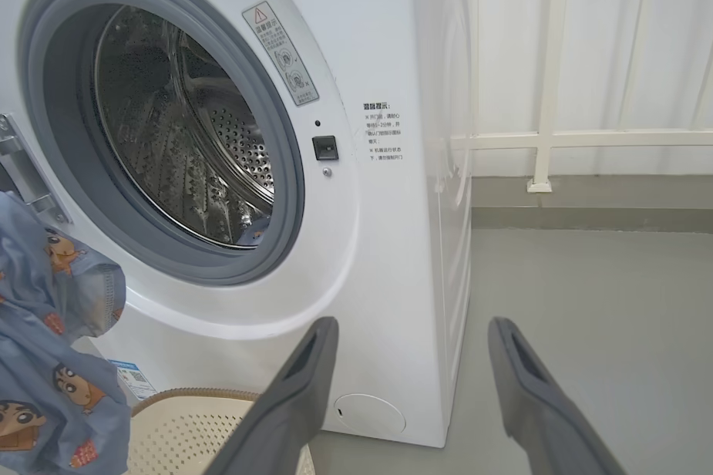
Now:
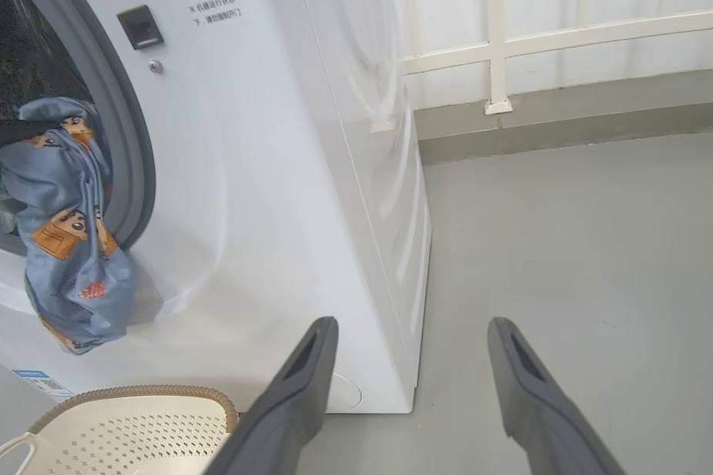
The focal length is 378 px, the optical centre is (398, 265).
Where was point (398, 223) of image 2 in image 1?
[455, 287]
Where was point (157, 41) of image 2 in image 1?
[334, 158]
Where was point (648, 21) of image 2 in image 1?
[681, 131]
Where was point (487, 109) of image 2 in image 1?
[529, 187]
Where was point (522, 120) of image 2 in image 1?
[560, 202]
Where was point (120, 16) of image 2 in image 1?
[313, 139]
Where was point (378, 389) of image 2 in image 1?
[422, 421]
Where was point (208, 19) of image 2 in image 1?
[379, 157]
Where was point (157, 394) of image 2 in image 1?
[240, 398]
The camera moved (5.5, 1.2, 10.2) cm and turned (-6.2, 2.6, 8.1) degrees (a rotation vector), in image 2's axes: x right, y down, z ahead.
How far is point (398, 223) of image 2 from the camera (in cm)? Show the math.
Same point in image 1: (455, 287)
Lens distortion: small
Corrected for the turn = (455, 287) rotated by (6.2, -2.6, -8.1) degrees = (437, 239)
Parallax in x = 437 - 398 = 39 px
Pixels from centre = 437 - 398 = 39 px
Depth = (focal length * move right - pixels from centre * move ahead) / parallax = (378 * 5.5 - 39 * 10.2) / 39 = (2079 - 397.8) / 39 = 1681.2 / 39 = 43.1 cm
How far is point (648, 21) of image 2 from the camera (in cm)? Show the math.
Same point in image 1: (681, 131)
Lens distortion: too large to triangulate
Estimated depth ≈ 81.7 cm
